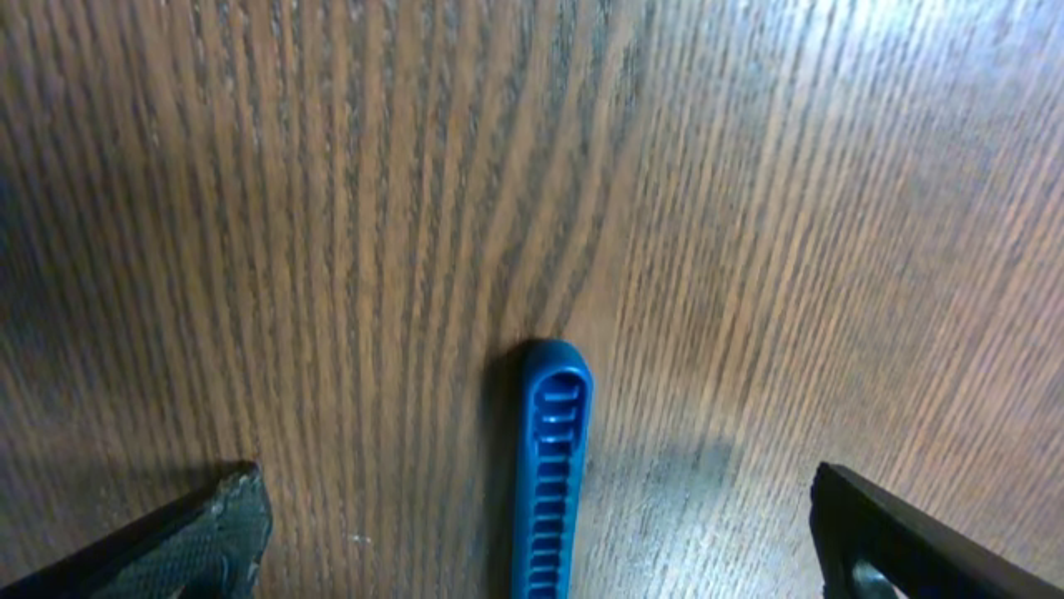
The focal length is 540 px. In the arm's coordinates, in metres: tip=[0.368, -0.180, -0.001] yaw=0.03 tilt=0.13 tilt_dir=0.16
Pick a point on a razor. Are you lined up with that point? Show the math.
Razor: at (549, 466)
Going straight down, the gripper lands at: (526, 495)
Offset right in the image: about 0.004 m
Offset up in the image: about 0.005 m
Image right, in the arm's axes = (cos(yaw), sin(yaw)) = (cos(0.03), sin(0.03)) = (1.000, 0.030)
Image up, in the arm's axes = (-sin(yaw), cos(yaw)) = (-0.030, 1.000)
Move = offset right * image right + offset up * image up = 0.004 * (1.000, 0.030) + 0.005 * (-0.030, 1.000) = (0.004, 0.005) m
New position = tip + move = (0.368, -0.180) + (0.004, 0.005) = (0.372, -0.175) m
Distance to move = sqrt(0.004^2 + 0.005^2) = 0.006 m
Lined up (within 0.02 m)? 0.006 < 0.02, so yes
